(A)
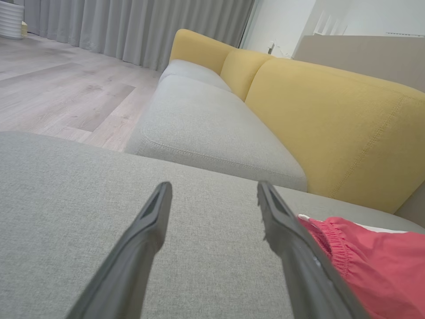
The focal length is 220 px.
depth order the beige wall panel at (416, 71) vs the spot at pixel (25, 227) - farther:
The beige wall panel at (416, 71)
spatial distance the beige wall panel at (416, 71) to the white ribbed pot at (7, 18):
3.59 m
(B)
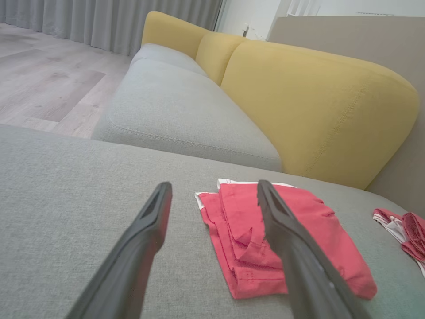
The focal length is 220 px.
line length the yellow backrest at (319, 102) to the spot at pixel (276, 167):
0.23 m
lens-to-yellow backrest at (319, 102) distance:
0.66 m
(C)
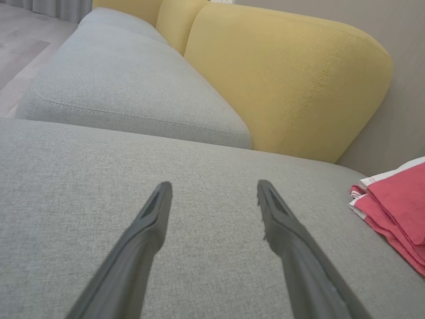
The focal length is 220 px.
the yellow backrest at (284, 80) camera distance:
0.61 m
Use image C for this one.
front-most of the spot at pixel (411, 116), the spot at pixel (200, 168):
The spot at pixel (200, 168)
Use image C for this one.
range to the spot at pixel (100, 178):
0.21 m
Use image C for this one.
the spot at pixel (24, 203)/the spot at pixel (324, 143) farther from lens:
The spot at pixel (324, 143)
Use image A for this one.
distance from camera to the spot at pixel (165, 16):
3.15 m
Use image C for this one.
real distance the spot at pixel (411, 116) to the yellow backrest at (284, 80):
0.37 m
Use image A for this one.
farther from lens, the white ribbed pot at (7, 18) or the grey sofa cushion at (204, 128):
The white ribbed pot
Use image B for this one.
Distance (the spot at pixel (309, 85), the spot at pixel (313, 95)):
0.04 m
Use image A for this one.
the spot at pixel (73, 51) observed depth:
2.83 m
